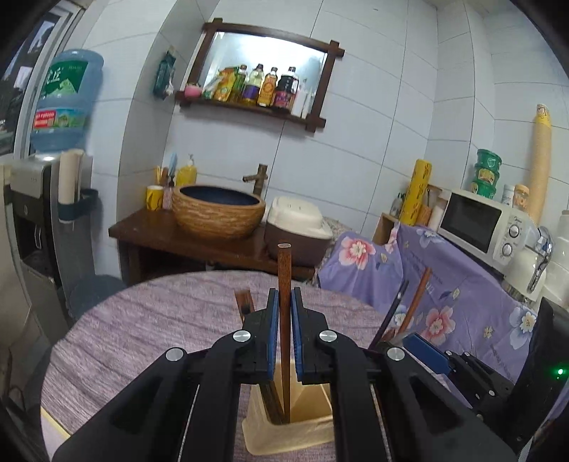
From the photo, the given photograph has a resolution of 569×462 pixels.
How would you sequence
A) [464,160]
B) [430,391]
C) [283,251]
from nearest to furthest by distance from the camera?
[430,391] < [283,251] < [464,160]

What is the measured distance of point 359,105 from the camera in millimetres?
975

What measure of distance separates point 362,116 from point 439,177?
557 mm

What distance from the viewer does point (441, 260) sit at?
2.345 ft

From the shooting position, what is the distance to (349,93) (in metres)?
0.948

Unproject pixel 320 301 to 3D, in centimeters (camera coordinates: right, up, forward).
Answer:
(9.5, -16.7, 55.8)

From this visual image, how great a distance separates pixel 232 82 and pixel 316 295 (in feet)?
3.180

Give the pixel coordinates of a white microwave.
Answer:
(487, 223)

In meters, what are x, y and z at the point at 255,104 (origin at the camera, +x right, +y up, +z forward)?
(-0.135, 0.624, 0.871)

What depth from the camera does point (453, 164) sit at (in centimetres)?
86.5

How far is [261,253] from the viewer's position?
2.488ft

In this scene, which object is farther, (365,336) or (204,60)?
(204,60)

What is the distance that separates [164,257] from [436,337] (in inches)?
42.81

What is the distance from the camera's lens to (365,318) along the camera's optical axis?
52.1 centimetres

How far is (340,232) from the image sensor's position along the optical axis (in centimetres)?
90.7

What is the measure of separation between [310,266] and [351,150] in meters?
0.702

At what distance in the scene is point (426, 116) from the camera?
3.315ft

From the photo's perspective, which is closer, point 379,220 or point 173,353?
point 173,353
